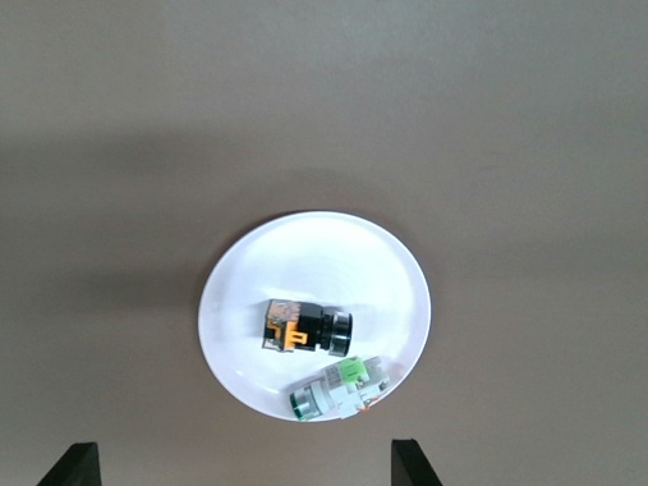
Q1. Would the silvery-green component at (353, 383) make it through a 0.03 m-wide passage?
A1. no

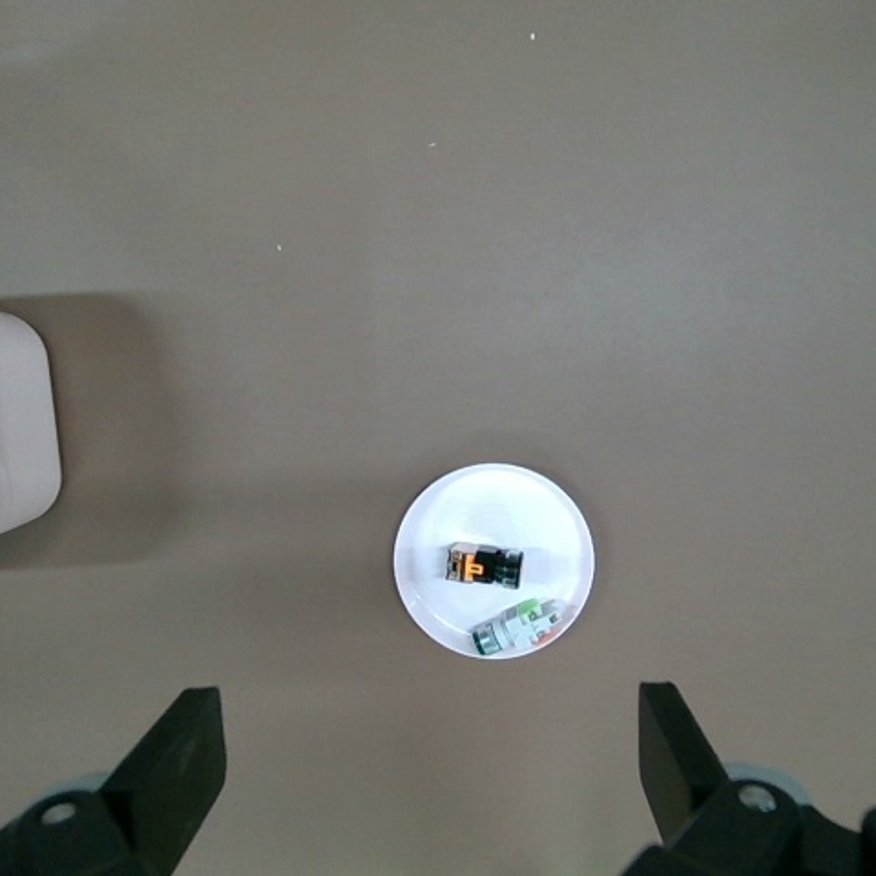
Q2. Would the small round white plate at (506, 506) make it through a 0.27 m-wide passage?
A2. yes

